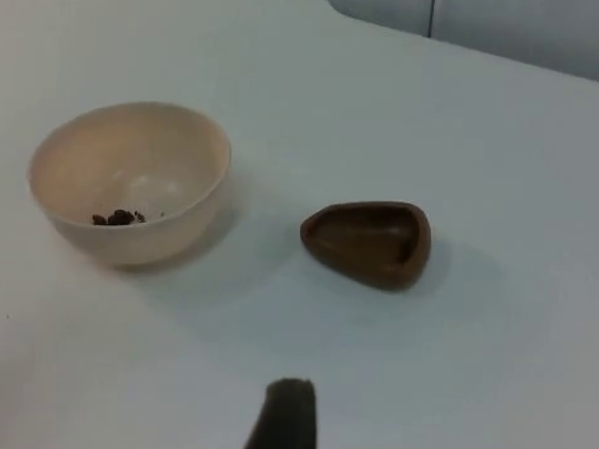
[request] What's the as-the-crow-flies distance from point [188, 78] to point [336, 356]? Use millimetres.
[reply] Around 369 mm, point to point.
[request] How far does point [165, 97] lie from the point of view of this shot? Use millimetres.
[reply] Maybe 740 mm.
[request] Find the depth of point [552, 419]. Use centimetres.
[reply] Approximately 47.4 cm.
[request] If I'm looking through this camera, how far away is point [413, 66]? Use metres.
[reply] It's 0.775 m away.
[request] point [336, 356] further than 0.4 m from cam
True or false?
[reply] True.
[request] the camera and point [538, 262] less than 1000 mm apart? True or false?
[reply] True.
